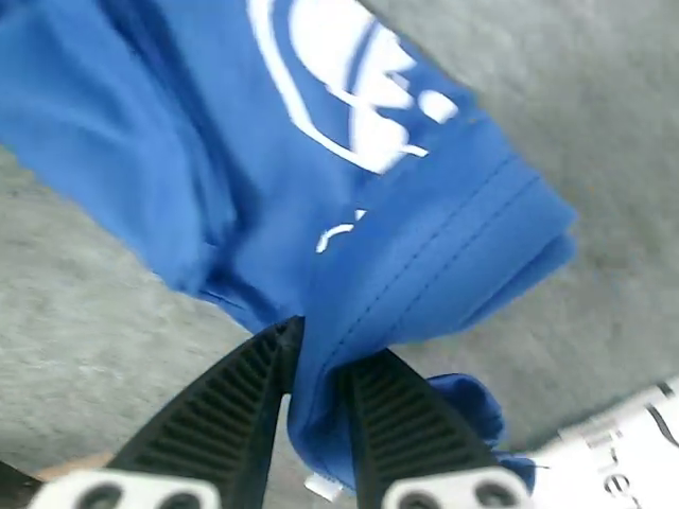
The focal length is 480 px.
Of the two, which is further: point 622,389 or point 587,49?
point 622,389

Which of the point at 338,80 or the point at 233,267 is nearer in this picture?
the point at 338,80

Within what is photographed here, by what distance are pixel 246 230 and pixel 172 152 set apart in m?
0.044

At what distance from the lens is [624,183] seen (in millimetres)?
214

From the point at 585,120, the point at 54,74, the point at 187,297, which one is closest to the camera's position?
the point at 54,74

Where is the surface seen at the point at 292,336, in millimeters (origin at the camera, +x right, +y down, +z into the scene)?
(-15, 21, 124)

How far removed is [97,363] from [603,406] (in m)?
0.266

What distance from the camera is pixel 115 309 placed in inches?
9.11

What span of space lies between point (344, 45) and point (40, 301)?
0.184m

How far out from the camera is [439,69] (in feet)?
0.637

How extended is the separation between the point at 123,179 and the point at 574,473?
25.9 centimetres

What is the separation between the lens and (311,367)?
0.119 meters

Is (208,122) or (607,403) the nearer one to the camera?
(208,122)

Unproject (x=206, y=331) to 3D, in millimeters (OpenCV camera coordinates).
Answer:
(-71, 38, 237)

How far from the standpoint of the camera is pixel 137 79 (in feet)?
0.592

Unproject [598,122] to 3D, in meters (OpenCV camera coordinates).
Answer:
(0.106, -0.057, 0.205)

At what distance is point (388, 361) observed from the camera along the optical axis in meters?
0.114

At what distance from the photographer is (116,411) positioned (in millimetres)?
253

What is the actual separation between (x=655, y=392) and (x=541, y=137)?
15.1 cm

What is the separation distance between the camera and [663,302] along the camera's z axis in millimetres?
236

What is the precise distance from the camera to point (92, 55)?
0.585 ft

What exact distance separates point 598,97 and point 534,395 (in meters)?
0.151

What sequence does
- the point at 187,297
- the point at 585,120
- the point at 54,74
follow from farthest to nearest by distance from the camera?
1. the point at 187,297
2. the point at 585,120
3. the point at 54,74
